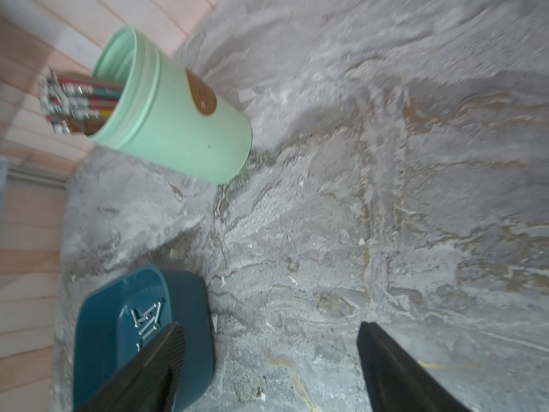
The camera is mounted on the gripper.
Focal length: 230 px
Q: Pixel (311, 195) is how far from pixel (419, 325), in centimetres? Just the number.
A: 14.3
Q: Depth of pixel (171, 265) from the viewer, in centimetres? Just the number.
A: 36.9
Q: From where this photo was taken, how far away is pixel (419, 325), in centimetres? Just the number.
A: 18.5
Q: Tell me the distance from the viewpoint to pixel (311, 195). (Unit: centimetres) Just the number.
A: 25.3
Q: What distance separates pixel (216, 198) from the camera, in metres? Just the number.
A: 0.335
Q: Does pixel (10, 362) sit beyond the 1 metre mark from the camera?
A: no
